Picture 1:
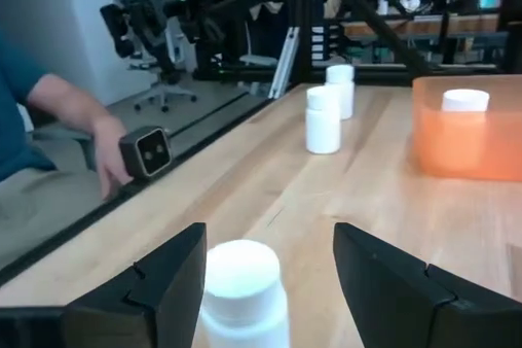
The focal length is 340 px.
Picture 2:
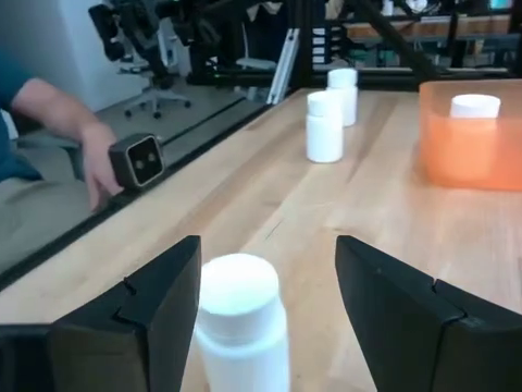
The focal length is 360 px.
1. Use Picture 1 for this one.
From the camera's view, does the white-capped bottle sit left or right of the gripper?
right
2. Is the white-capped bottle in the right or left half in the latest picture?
right
